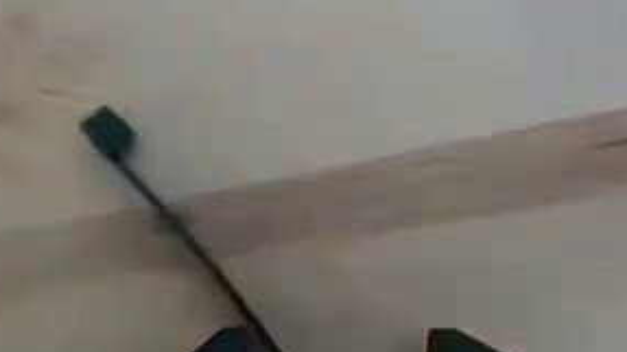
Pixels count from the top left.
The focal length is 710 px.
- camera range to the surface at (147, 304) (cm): 11.0
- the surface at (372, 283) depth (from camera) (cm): 11.6
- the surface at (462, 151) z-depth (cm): 12.3
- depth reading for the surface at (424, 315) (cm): 11.7
